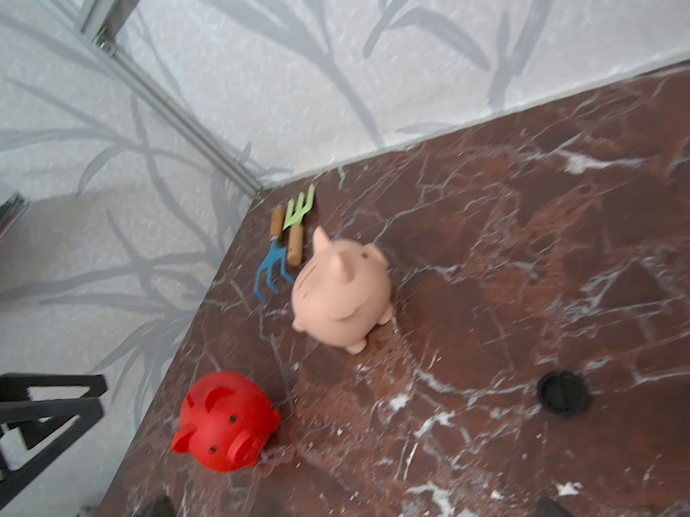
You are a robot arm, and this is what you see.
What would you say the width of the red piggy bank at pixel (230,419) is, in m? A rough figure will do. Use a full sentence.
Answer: Side to side, the width of the red piggy bank at pixel (230,419) is about 0.11 m.
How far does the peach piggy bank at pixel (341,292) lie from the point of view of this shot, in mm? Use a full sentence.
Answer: The distance between the lens and the peach piggy bank at pixel (341,292) is 368 mm.
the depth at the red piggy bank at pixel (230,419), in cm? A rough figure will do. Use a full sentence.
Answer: The distance between the lens and the red piggy bank at pixel (230,419) is 39 cm.
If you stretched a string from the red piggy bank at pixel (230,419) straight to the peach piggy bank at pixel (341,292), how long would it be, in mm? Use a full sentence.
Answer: The distance of the red piggy bank at pixel (230,419) from the peach piggy bank at pixel (341,292) is about 182 mm.
